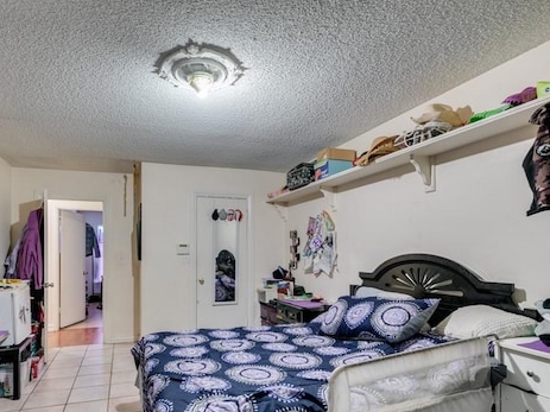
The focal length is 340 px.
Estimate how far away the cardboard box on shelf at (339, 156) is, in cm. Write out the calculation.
Edges: (317, 154), (356, 155)
Actual size ≈ 38.3 cm
Apparent size = sqrt((356 - 317)^2 + (155 - 154)^2) = 39 px
Distance from the camera = focal length * actual size / apparent size = 340 * 38.3 / 39 = 333.9 cm
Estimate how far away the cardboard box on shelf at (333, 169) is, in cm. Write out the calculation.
Edges: (315, 174), (351, 161)
Actual size ≈ 37.4 cm
Apparent size = sqrt((351 - 315)^2 + (174 - 161)^2) = 38 px
Distance from the camera = focal length * actual size / apparent size = 340 * 37.4 / 38 = 334.6 cm
